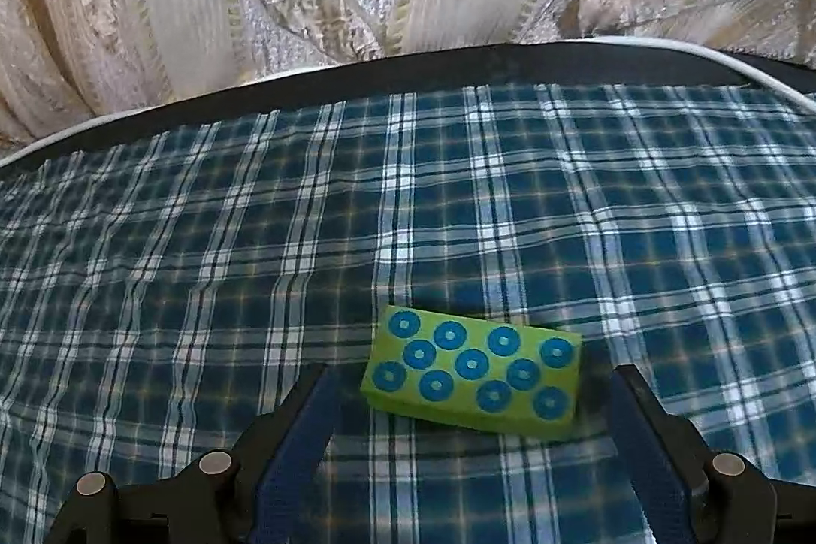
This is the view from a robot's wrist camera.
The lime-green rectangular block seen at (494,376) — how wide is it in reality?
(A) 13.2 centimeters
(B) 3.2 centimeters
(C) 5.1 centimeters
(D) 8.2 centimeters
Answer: (B)
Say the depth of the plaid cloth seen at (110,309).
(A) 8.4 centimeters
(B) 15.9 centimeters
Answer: (B)
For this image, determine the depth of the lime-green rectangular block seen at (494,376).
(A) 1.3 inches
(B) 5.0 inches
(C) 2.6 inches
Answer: (B)
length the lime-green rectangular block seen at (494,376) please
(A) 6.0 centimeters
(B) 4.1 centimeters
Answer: (A)
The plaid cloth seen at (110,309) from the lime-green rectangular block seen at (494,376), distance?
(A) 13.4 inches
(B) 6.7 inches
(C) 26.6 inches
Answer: (B)
